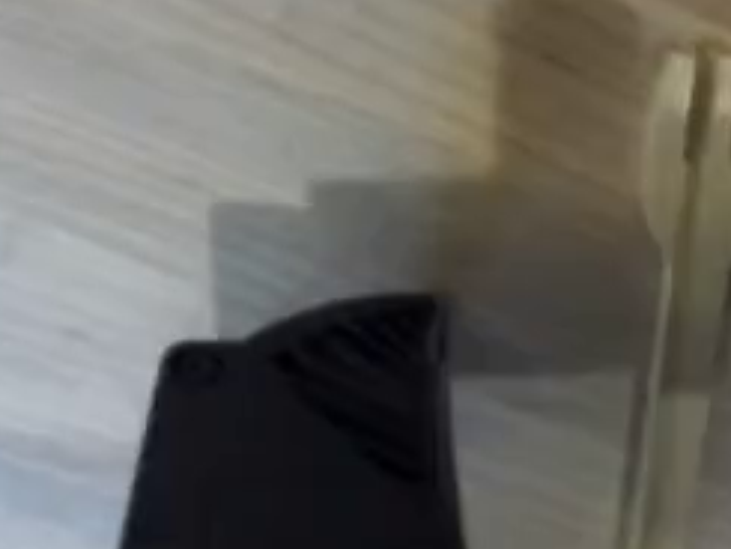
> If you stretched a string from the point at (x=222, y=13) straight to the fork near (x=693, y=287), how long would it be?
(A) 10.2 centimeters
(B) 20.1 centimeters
A
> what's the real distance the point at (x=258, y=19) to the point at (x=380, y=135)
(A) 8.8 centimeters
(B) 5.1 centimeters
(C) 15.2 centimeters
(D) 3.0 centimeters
D
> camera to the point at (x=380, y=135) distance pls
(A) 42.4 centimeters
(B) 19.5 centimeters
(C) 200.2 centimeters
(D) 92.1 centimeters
B
